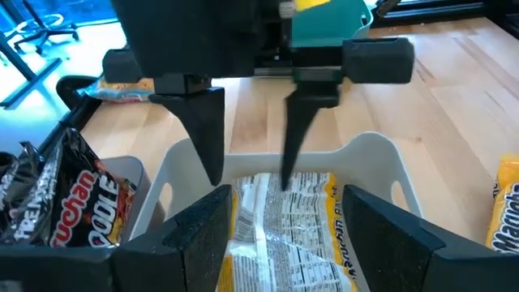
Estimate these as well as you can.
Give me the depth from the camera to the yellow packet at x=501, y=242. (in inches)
7.9 inches
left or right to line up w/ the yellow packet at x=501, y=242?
right
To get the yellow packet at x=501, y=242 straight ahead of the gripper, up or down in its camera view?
down
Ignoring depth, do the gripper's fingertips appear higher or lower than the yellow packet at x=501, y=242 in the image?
higher
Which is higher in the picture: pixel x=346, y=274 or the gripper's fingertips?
the gripper's fingertips
